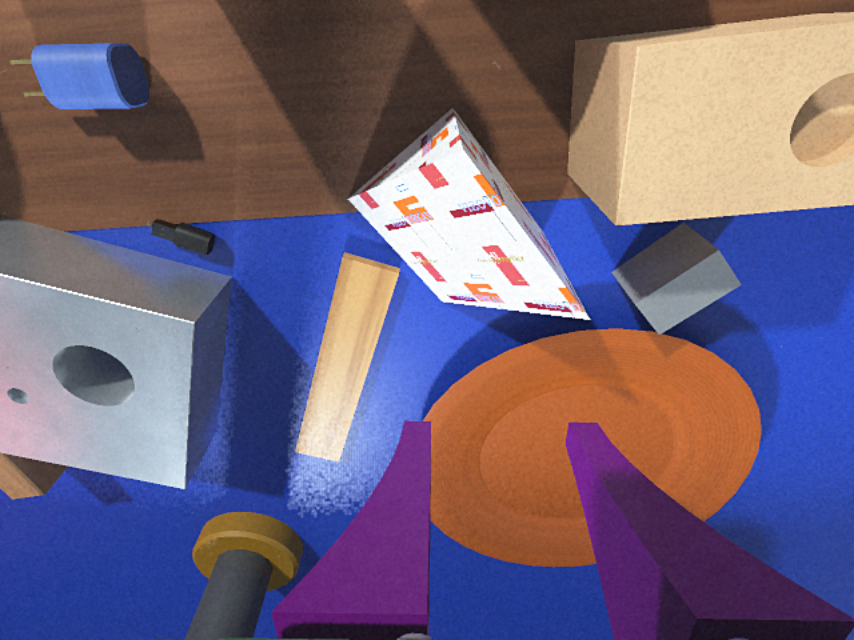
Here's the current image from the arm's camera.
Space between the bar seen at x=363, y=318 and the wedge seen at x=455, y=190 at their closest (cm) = 0.6 cm
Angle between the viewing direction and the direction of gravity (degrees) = 32 degrees
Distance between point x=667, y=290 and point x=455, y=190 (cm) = 13.3 cm
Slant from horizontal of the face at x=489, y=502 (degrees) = 17 degrees
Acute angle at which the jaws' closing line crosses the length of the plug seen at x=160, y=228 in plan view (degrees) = 21 degrees
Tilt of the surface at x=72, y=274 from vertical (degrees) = 0 degrees
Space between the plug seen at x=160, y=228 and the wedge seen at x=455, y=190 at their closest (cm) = 7.8 cm
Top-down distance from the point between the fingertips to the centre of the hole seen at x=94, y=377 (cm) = 21.3 cm
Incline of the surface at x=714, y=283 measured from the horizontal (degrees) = 0 degrees
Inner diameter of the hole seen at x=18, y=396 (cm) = 1.1 cm
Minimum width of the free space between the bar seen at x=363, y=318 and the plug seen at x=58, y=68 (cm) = 11.6 cm
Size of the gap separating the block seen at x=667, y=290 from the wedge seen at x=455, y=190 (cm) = 5.0 cm
